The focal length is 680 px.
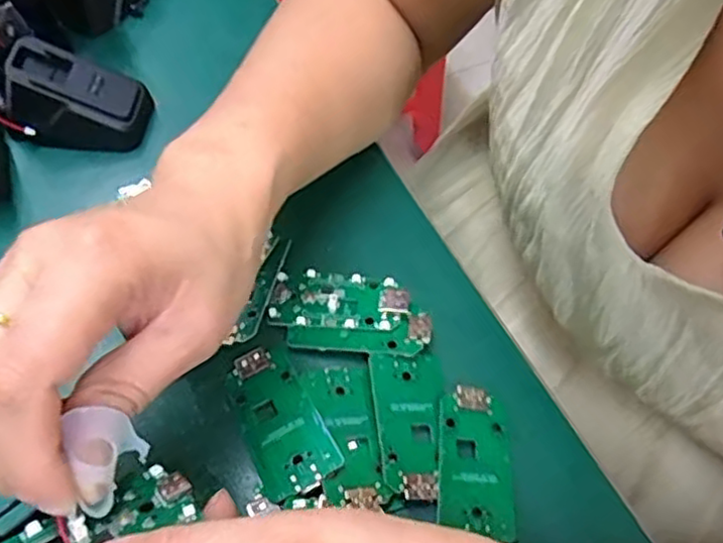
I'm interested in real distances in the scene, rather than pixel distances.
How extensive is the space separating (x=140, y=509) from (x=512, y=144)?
18.9cm

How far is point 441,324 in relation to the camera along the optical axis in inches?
12.26

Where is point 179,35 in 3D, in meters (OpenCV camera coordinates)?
(-0.108, -0.140, 0.405)

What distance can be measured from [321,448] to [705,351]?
0.145 metres

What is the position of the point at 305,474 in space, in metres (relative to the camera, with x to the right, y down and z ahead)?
(-0.022, 0.079, 0.265)

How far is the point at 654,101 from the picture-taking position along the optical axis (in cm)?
20.5

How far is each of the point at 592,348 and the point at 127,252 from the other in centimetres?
18.0

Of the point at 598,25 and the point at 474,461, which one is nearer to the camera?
the point at 598,25

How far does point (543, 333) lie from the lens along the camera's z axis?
0.324 m

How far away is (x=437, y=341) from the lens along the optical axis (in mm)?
307

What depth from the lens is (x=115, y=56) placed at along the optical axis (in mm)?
388

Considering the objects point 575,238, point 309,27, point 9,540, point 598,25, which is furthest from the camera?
point 309,27

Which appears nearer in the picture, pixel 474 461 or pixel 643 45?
pixel 643 45

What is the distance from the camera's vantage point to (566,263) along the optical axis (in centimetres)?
25.0

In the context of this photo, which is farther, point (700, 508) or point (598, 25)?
point (700, 508)

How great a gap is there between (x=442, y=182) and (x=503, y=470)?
175 mm

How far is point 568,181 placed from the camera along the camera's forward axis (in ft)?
0.775

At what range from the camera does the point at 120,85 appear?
1.151 ft

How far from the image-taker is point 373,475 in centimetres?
27.0

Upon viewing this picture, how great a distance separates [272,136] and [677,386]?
17.2 cm

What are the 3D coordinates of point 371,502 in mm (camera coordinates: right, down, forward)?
(4, 90, 264)

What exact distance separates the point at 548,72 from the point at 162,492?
190 millimetres

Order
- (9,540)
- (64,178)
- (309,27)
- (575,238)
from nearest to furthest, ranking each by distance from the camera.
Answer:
(9,540) < (575,238) < (309,27) < (64,178)
